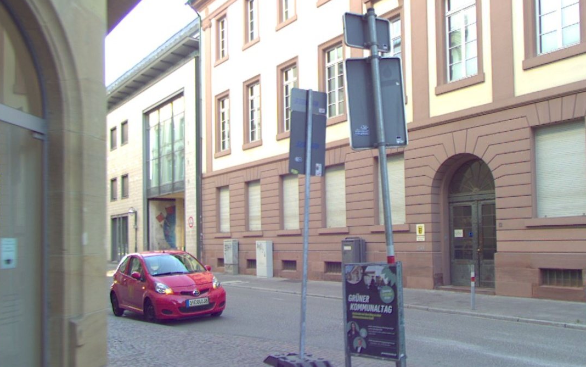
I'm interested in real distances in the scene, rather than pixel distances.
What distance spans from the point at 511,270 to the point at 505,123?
141 inches

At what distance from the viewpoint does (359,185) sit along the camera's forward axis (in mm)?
18384

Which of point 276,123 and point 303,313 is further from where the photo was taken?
point 276,123

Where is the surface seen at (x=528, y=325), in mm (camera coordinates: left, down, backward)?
(-4248, 2478, -9835)

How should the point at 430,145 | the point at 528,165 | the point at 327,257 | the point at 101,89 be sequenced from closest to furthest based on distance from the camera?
the point at 101,89, the point at 528,165, the point at 430,145, the point at 327,257

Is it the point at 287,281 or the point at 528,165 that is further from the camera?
the point at 287,281

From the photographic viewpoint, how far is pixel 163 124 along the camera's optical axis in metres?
32.9

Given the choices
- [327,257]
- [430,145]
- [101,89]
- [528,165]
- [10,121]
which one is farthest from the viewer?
[327,257]

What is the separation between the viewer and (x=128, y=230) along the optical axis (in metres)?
36.4

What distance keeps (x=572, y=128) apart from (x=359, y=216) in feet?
23.6

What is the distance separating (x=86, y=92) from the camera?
415 cm

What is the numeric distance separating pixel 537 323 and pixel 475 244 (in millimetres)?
5491

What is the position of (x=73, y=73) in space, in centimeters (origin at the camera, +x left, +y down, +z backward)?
(163, -78, -405)

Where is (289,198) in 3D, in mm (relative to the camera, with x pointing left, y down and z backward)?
(144, 596, -21990)

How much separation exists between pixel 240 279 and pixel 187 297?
1101cm

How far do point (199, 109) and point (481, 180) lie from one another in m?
15.9

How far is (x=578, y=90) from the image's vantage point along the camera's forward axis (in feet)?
41.9

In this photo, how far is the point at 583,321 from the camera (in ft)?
32.6

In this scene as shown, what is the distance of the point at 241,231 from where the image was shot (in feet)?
80.3

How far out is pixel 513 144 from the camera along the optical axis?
14.0 meters

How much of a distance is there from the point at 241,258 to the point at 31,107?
20689 mm

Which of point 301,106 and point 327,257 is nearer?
point 301,106

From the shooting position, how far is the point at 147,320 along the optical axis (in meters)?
11.1
